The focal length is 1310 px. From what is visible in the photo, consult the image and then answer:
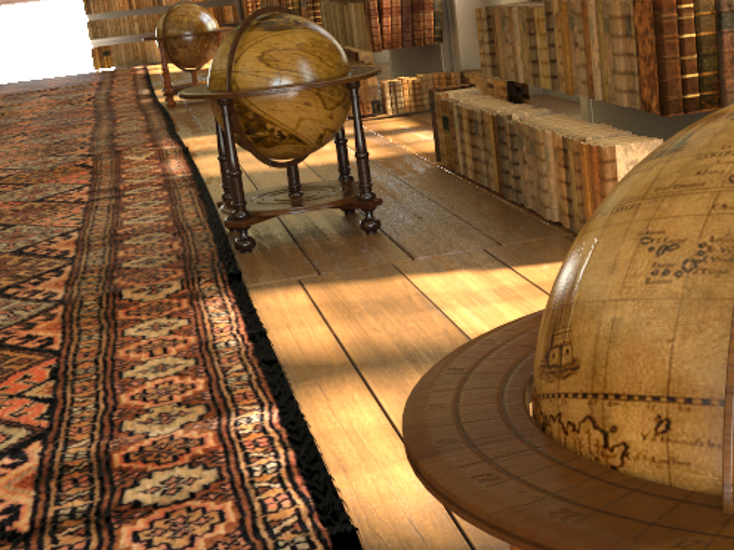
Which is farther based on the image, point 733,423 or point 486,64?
point 486,64

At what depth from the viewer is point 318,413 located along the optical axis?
16.2 ft

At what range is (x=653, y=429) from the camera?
1534 millimetres

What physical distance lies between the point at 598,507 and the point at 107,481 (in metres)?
3.21

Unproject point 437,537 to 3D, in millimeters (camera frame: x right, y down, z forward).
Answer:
(202, 751, 3754)

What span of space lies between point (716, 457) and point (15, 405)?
436 centimetres

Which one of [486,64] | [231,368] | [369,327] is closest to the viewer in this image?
[231,368]

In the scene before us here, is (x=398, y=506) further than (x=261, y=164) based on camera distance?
No

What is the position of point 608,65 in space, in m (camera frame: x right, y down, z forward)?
(1.37, -1.18, 7.36)

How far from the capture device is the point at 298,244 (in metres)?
8.12

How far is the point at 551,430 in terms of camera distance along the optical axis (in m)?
1.73

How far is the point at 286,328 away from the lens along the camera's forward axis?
6178 millimetres

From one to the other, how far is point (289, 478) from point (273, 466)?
0.14 metres

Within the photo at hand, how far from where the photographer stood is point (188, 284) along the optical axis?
7.17 meters

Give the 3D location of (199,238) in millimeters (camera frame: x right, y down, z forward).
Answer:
(-1079, -234, 8507)

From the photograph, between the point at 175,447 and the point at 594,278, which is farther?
the point at 175,447

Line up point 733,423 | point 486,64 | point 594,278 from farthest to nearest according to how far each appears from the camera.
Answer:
point 486,64
point 594,278
point 733,423

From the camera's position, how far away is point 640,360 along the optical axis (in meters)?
1.56

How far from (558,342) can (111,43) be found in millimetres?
30431

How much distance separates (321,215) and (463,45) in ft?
19.6

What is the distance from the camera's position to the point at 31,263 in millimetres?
8371

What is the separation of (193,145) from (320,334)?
8.15 metres

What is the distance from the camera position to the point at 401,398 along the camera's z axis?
16.4 feet
